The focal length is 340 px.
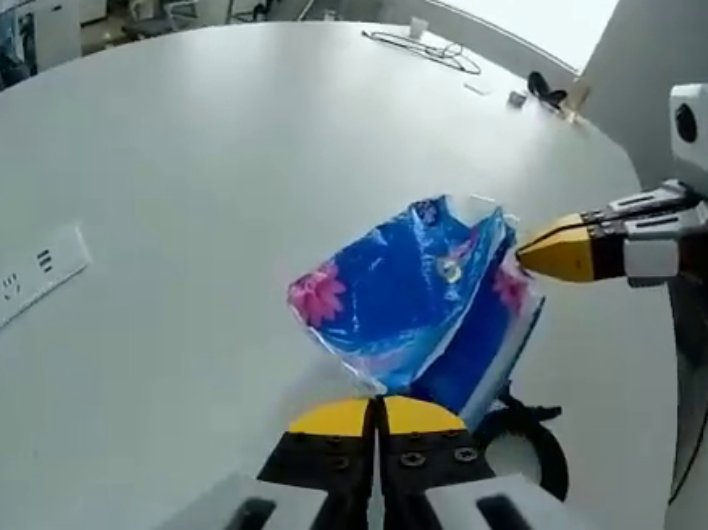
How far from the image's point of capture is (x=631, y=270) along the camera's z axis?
128 mm

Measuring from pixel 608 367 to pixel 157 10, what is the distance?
324.2 centimetres

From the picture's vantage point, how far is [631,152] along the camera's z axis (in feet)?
4.391

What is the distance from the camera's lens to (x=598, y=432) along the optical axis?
0.220 metres

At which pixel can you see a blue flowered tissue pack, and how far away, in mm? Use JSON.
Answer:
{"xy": [416, 299], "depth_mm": 152}

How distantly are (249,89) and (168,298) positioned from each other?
0.375 metres

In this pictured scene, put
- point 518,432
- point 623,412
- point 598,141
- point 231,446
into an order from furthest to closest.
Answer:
point 598,141, point 623,412, point 518,432, point 231,446

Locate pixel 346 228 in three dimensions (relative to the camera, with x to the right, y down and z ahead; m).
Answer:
(-0.007, -0.033, 0.310)

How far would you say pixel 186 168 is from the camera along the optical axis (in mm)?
309

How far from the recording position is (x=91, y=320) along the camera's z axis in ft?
0.613

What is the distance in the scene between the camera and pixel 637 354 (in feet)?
0.964

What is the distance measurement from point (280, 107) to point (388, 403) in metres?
0.440

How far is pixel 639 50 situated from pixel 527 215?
1.706 meters

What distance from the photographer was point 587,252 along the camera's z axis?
0.475 ft

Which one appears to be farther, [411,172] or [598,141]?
[598,141]

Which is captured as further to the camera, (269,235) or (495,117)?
(495,117)

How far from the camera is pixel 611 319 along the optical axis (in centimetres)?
32.4

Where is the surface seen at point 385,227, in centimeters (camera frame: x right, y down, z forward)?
(1.6, -2.0, 17.8)
